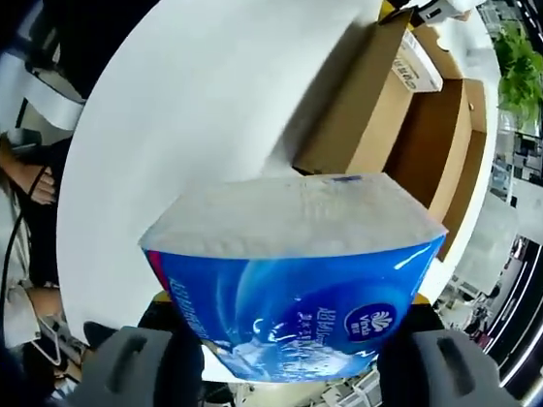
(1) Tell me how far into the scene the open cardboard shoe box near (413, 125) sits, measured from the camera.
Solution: approximately 0.255 metres
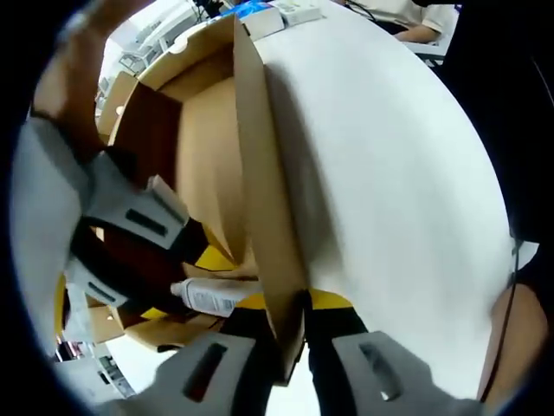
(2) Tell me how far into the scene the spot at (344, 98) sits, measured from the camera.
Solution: approximately 0.150 metres
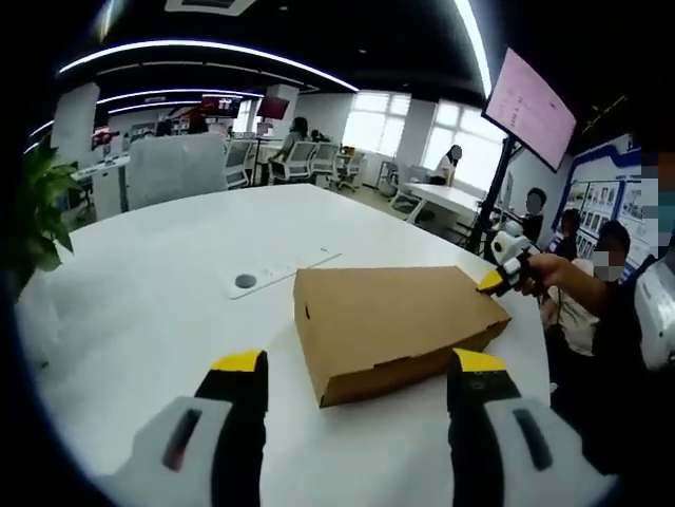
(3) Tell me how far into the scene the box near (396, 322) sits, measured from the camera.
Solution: approximately 0.233 metres
